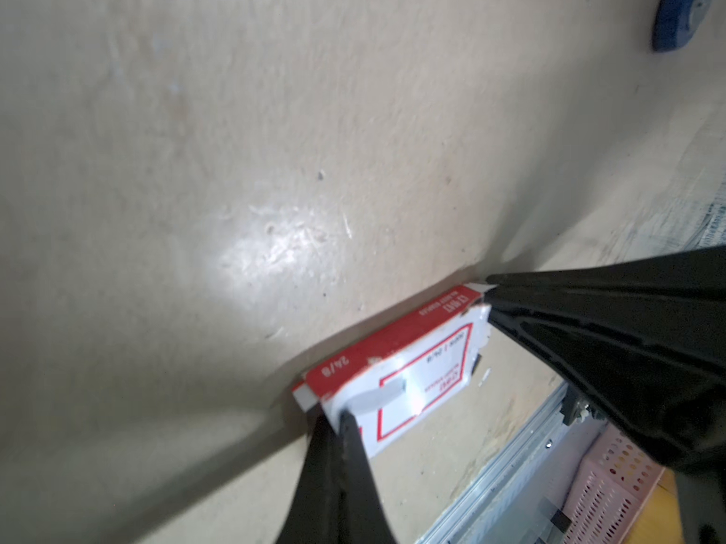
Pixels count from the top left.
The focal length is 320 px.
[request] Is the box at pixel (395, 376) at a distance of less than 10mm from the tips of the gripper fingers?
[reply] nope
